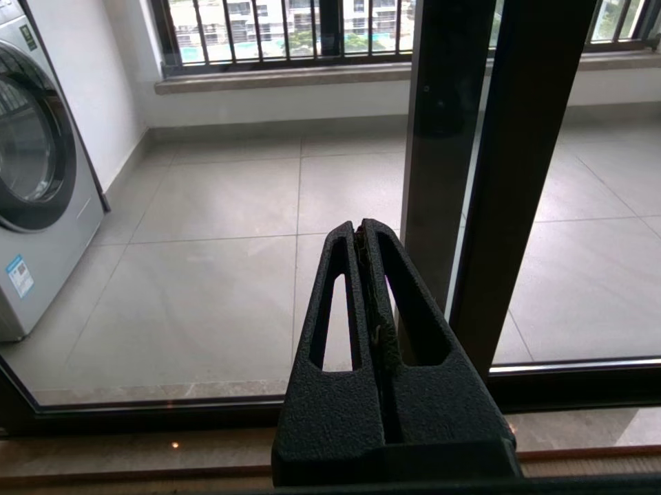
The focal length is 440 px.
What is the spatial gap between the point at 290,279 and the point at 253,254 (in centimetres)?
17.4

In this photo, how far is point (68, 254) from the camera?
1302 mm

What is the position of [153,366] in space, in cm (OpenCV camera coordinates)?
(-44.9, 30.4, 111.1)

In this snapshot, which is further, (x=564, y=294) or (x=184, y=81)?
(x=184, y=81)

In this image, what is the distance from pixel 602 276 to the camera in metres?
1.374

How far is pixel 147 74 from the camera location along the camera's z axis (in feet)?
6.594

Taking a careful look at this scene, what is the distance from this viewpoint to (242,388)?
104.6 centimetres

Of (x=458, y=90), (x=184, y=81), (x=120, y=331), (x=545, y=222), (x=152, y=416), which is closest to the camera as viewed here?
(x=458, y=90)

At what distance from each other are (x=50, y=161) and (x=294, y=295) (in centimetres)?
79.6

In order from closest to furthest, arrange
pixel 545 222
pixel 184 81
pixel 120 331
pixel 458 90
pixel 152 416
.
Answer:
1. pixel 458 90
2. pixel 152 416
3. pixel 120 331
4. pixel 545 222
5. pixel 184 81

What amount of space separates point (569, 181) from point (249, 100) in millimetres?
1462

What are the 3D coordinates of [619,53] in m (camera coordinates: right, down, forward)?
(1.399, -0.942, 2.129)

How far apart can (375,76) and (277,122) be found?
523 mm

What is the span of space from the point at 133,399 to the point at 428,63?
92.2 cm

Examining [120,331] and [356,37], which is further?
[356,37]

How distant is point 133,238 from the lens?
5.035ft

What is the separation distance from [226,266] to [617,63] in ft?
6.626

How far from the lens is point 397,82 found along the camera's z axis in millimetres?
2073

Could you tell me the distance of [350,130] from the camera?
2112 mm

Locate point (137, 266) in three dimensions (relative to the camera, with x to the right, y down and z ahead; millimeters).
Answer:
(-624, 61, 1411)

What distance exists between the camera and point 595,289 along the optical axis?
4.367ft

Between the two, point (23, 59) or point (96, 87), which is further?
point (96, 87)

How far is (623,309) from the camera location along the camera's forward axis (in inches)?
50.47
